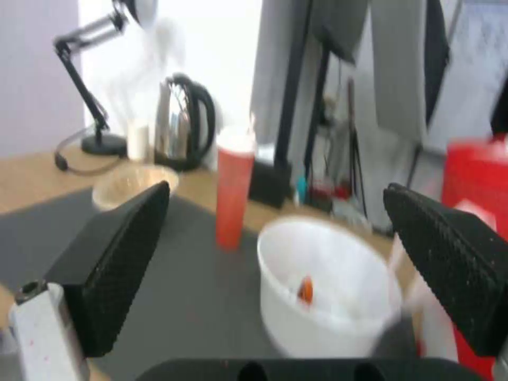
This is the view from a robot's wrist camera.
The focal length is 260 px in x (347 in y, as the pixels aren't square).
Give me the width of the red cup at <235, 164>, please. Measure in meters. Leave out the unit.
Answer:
0.061
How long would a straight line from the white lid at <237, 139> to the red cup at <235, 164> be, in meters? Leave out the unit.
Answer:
0.039
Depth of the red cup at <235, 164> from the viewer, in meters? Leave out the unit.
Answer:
0.506
